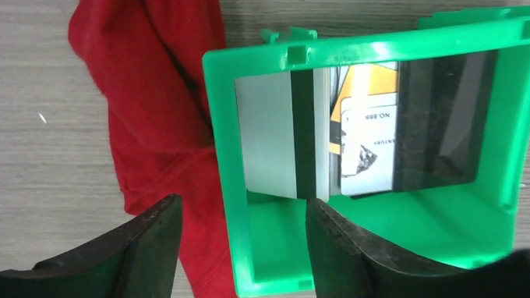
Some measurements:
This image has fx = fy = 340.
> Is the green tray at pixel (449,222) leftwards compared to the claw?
no
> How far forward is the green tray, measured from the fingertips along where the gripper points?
About 1.5 centimetres.
